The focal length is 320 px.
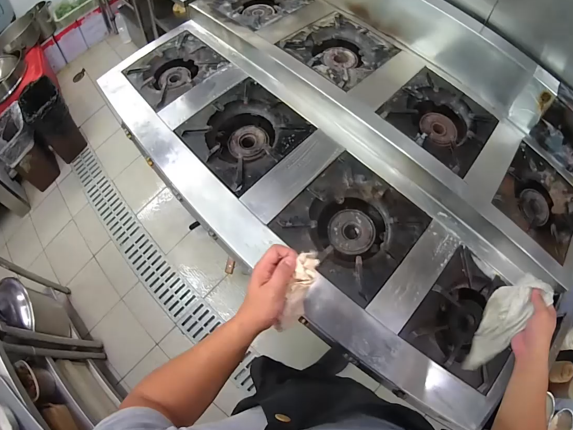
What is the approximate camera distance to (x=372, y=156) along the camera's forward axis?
83.8 cm

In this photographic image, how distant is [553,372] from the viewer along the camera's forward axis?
1.706 ft

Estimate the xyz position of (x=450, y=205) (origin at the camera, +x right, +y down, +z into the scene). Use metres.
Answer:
(0.443, -0.019, 0.794)

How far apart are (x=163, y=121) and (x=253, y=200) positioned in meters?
0.394

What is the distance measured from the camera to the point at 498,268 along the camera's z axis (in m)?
0.715

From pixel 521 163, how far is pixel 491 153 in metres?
0.117

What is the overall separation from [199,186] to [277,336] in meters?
0.832

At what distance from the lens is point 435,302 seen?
70.1 centimetres

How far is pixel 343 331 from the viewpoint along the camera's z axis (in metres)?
0.689

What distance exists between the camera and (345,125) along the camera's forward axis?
85.8 centimetres

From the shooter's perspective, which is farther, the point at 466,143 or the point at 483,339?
the point at 466,143

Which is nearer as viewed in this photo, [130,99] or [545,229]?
[545,229]

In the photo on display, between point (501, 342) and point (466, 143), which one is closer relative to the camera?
point (501, 342)

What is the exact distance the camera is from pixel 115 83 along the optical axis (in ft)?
3.237

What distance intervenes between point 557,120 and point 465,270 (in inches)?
21.40

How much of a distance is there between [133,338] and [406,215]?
144.6cm

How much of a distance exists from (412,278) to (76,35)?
121.43 inches

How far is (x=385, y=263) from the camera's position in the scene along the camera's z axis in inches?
29.37

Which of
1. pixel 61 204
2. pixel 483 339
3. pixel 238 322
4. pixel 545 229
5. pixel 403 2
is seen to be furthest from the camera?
pixel 61 204

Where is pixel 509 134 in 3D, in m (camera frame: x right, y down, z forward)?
(0.688, -0.238, 0.800)

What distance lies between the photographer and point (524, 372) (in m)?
0.386

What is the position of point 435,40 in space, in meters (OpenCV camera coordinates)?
(0.494, -0.592, 0.886)

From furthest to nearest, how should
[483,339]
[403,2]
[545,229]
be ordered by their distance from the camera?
[403,2] > [545,229] > [483,339]
